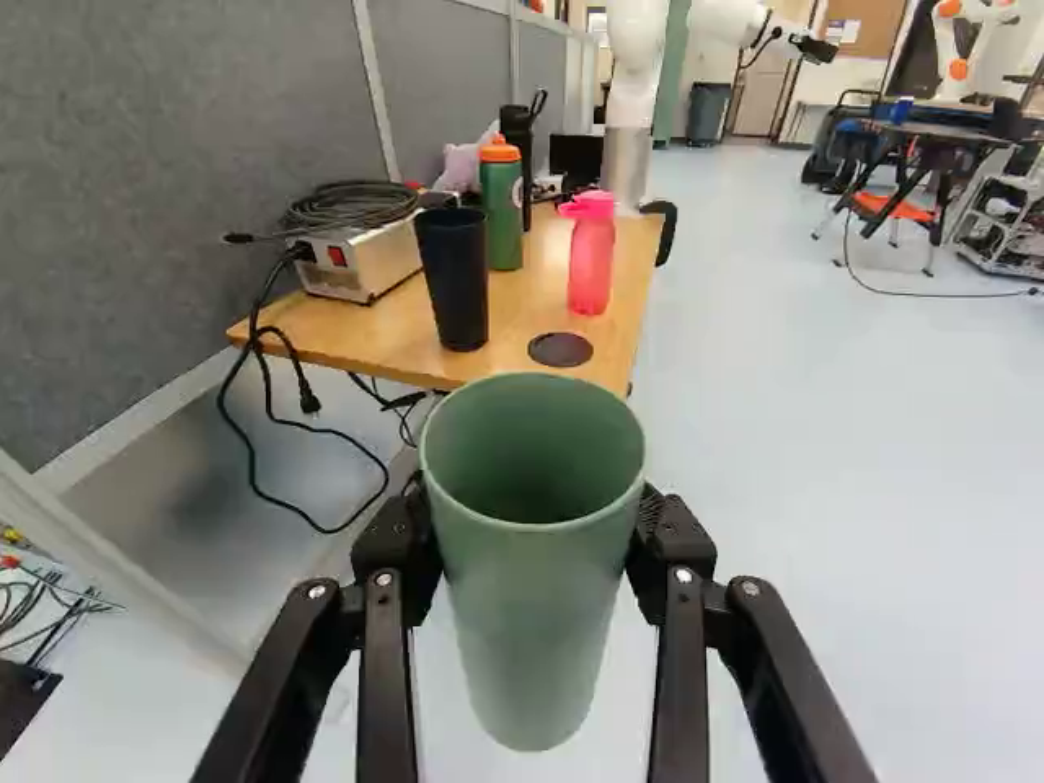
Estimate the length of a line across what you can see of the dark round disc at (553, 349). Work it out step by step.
Actual span ≈ 9.2 cm
Edge pixels: (527, 349), (592, 349)
Apparent span = 592 - 527 = 65 px
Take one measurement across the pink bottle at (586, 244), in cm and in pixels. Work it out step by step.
Actual span ≈ 17.8 cm
Edge pixels: (586, 191), (586, 315)
Apparent span = 315 - 191 = 124 px
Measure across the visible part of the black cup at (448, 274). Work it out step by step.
Actual span ≈ 7.6 cm
Edge pixels: (424, 276), (486, 273)
Apparent span = sqrt((486 - 424)^2 + (276 - 273)^2) = 62 px
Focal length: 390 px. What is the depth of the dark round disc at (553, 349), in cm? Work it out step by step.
Depth = focal length * actual span / apparent span = 390 * 9.2 / 65 = 55.2 cm
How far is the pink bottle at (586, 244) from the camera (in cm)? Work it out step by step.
Depth = focal length * actual span / apparent span = 390 * 17.8 / 124 = 56.0 cm
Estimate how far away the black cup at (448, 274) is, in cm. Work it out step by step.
Depth = focal length * actual span / apparent span = 390 * 7.6 / 62 = 47.8 cm
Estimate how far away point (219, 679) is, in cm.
81.7
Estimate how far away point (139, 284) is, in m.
0.503
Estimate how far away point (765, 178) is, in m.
4.961
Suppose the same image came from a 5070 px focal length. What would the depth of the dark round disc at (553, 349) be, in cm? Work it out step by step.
Depth = focal length * actual span / apparent span = 5070 * 9.2 / 65 = 717.6 cm
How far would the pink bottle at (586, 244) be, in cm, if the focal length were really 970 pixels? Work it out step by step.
Depth = focal length * actual span / apparent span = 970 * 17.8 / 124 = 139.2 cm
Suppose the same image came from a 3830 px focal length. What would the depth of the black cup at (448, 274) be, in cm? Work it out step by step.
Depth = focal length * actual span / apparent span = 3830 * 7.6 / 62 = 469.5 cm
